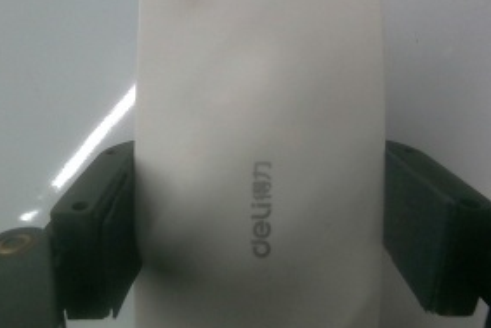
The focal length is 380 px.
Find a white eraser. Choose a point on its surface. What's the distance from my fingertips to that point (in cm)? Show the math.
Where the fingertips would meet: pixel (252, 167), depth ≈ 11.4 cm
White eraser: pixel (259, 87), depth ≈ 9.1 cm
Forward = object depth − fingertip depth = 9.1 − 11.4 = -2.3 cm
Right of the fingertips ≈ 0.0 cm
Down from the fingertips ≈ -2.1 cm
Total distance = √(forward² + right² + down²) = √((-2.3)² + 0.0² + (-2.1)²) = 3.1 cm
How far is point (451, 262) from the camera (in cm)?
6.9
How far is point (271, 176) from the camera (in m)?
0.090
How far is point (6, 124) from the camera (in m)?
0.119
